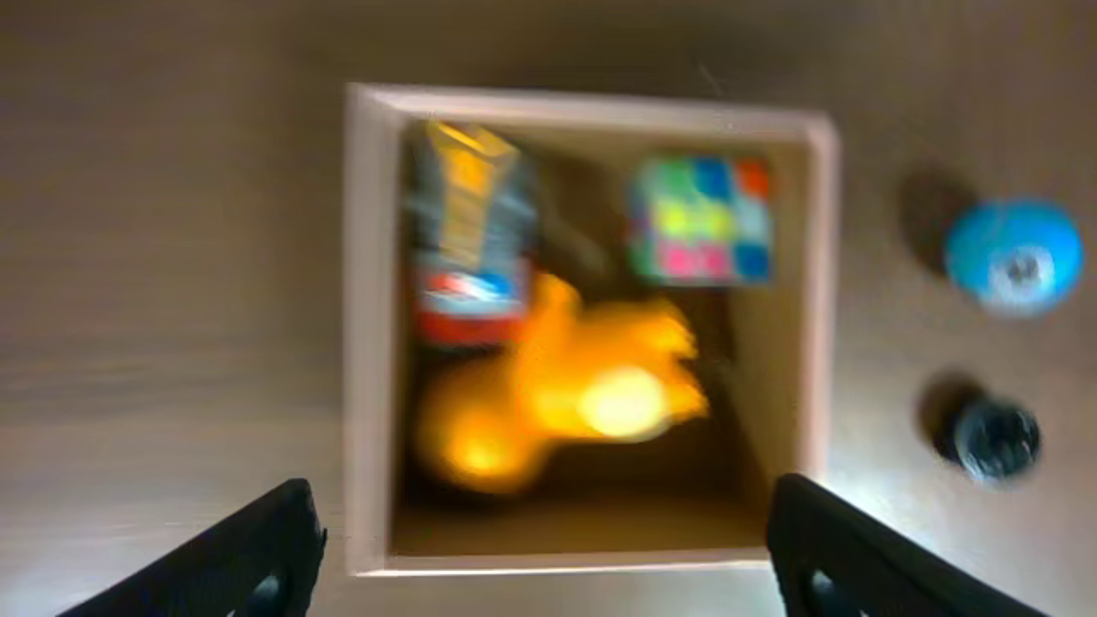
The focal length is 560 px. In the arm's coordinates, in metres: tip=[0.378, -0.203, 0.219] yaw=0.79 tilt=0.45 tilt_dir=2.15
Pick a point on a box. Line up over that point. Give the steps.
Box: at (638, 506)
Where the gripper would land: (512, 377)
Gap right in the image ≈ 0.065 m
Gap up in the image ≈ -0.069 m
Image right, in the arm's axes = (cos(yaw), sin(yaw)) = (cos(0.79), sin(0.79)) = (0.704, 0.710)
Image up, in the arm's axes = (-sin(yaw), cos(yaw)) = (-0.710, 0.704)
Move = gap right × image right + gap up × image up = 0.065 × (0.704, 0.710) + (-0.069) × (-0.710, 0.704) = (0.095, -0.002) m
Target = tip + move = (0.378, -0.203) + (0.095, -0.002) = (0.473, -0.205) m
Length of the move = √(0.095² + (-0.002)²) = 0.095 m
Lined up before the move (within 0.02 m)? 0.095 ≥ 0.02, so no
